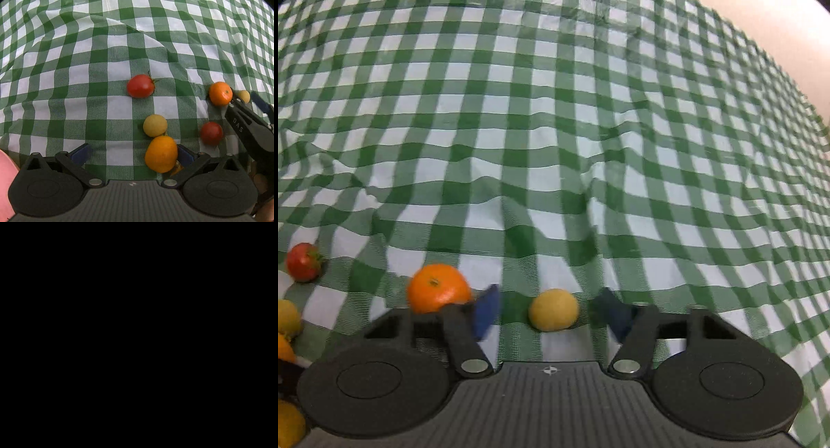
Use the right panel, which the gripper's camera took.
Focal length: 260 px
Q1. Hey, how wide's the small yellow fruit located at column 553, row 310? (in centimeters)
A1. 3.0 cm

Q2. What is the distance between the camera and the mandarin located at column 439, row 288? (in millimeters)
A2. 125 mm

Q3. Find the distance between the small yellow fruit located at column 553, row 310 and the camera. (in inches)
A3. 5.7 in

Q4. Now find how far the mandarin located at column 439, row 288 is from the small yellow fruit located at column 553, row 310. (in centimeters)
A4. 6.5 cm

